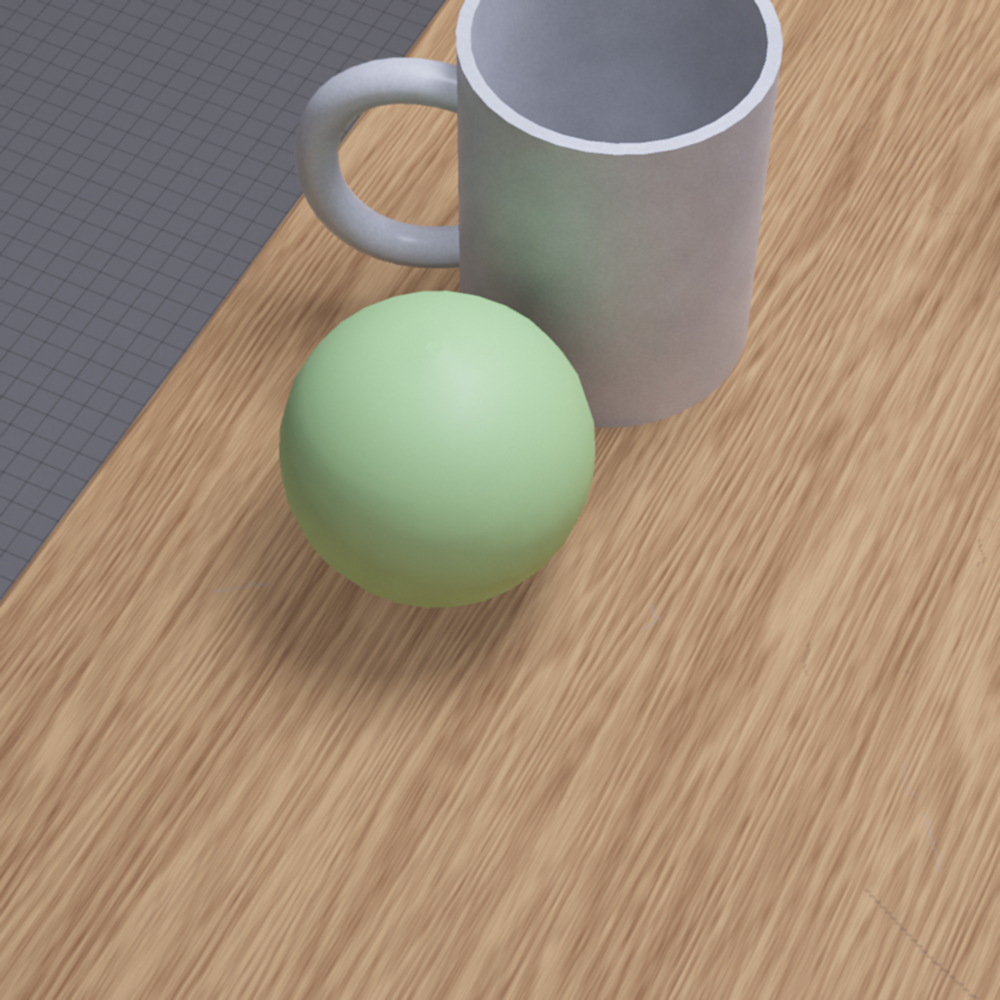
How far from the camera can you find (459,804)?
1.767ft

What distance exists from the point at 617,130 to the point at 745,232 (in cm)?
6.0

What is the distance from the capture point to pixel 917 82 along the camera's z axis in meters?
0.666

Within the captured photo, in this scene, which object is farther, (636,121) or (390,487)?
(636,121)

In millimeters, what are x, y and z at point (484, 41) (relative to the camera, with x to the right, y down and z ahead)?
(-3, -100, 566)

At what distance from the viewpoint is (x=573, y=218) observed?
21.41 inches

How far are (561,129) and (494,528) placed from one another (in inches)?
5.02

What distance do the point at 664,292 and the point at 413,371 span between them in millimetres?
70

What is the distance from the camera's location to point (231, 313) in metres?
0.619

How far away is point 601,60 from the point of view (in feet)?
1.953

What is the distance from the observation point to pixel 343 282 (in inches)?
24.59

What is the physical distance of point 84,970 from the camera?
516mm

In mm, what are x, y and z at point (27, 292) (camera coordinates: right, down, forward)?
(-322, -141, 1766)

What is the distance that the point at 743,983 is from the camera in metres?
0.515

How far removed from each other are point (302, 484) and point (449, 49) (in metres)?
0.182

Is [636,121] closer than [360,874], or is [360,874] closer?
[360,874]

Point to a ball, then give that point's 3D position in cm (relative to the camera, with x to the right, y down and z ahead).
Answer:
(437,449), at (-1.2, -1.0, 51.8)

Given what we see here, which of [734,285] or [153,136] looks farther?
[153,136]
